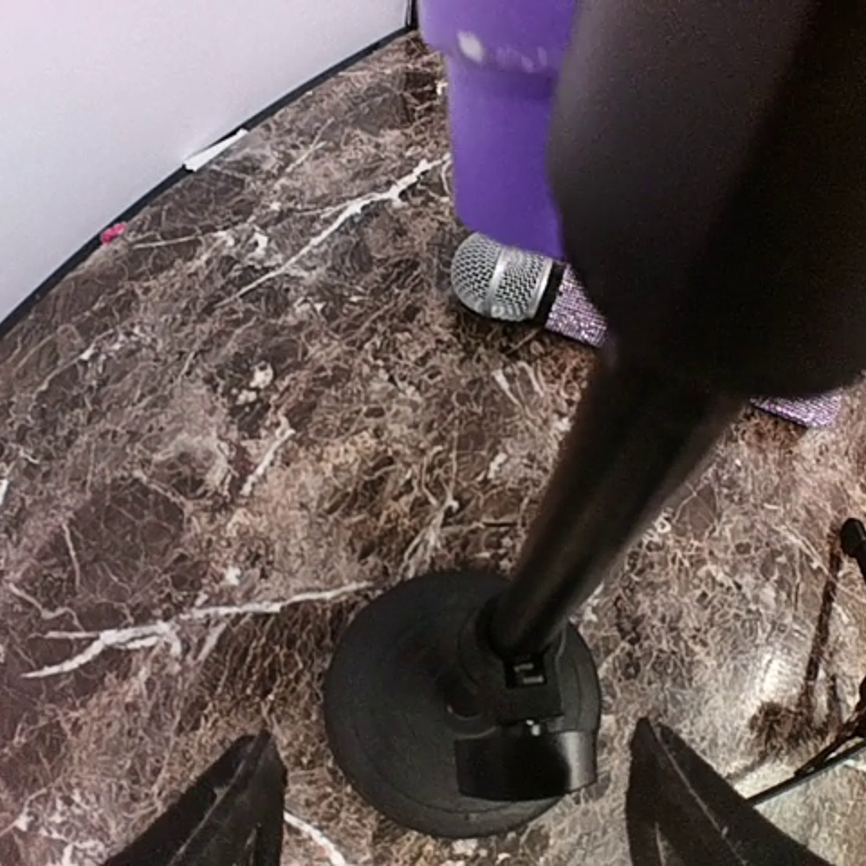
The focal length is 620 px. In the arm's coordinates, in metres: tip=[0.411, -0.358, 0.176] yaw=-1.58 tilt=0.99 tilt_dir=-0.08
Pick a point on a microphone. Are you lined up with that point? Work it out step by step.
Microphone: pixel (506, 284)
Spot straight below the gripper: (444, 767)
Offset right in the image ≈ 0.043 m
Offset up in the image ≈ 0.232 m
Image right, in the arm's axes = (cos(yaw), sin(yaw)) = (cos(-1.58), sin(-1.58)) = (-0.009, -1.000)
Image up, in the arm's axes = (-sin(yaw), cos(yaw)) = (1.000, -0.009)
Move = offset right × image right + offset up × image up = 0.043 × (-0.009, -1.000) + 0.232 × (1.000, -0.009) = (0.232, -0.045) m
Target = tip + move = (0.411, -0.358) + (0.232, -0.045) = (0.643, -0.403) m
Length of the move = √(0.232² + (-0.045)²) = 0.236 m
Lined up (within 0.02 m)? 0.236 ≥ 0.02, so no
